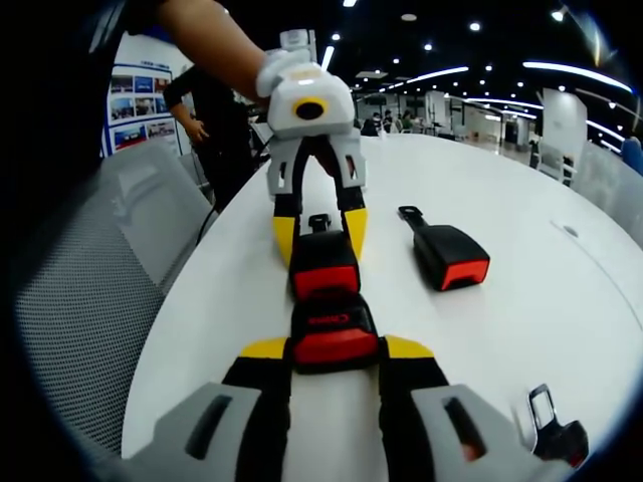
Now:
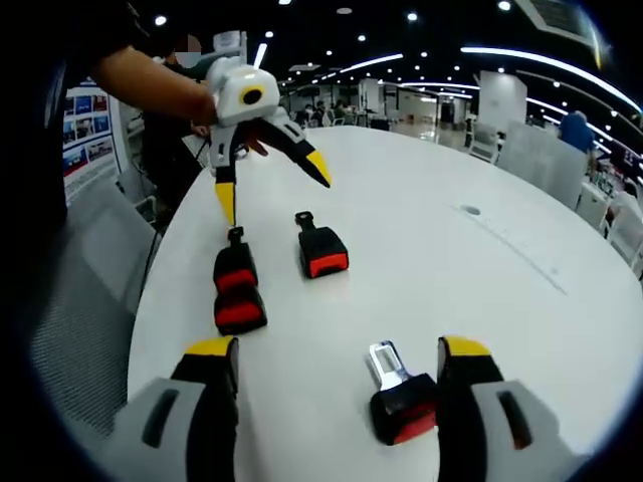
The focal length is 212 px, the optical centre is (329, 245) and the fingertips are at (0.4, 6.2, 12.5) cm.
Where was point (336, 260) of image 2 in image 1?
[475, 269]
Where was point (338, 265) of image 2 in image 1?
[473, 276]
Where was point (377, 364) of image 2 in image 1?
[531, 412]
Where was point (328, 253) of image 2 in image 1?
[467, 258]
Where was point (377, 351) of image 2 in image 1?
[532, 397]
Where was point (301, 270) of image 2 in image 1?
[422, 277]
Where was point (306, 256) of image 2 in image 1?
[440, 259]
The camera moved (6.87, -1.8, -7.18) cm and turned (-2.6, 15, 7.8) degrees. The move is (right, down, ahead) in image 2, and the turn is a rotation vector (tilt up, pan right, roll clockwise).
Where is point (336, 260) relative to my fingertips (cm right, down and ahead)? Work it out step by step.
Same point in image 1: (475, 269)
Lens distortion: too large to triangulate
Depth ≈ 23.5 cm
Right of the camera = (x - centre x) · depth / focal length = (336 - 329) · 23.5 / 212 = 0.8 cm
Down from the camera = (y - centre y) · depth / focal length = (260 - 245) · 23.5 / 212 = 1.7 cm
From the fingertips = (right, down, depth) - fingertips = (0.8, 1.7, 23.5) - (0.4, 6.2, 12.5) = (0.4, -4.5, 11.0) cm
Between the fingers? no
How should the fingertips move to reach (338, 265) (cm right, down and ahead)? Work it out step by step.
Same point in image 1: (473, 276)
Lens distortion: too large to triangulate
Depth ≈ 23.9 cm
Right of the camera = (x - centre x) · depth / focal length = (338 - 329) · 23.9 / 212 = 1.0 cm
Down from the camera = (y - centre y) · depth / focal length = (265 - 245) · 23.9 / 212 = 2.3 cm
From the fingertips = (right, down, depth) - fingertips = (1.0, 2.3, 23.9) - (0.4, 6.2, 12.5) = (0.6, -3.9, 11.4) cm
Between the fingers? no
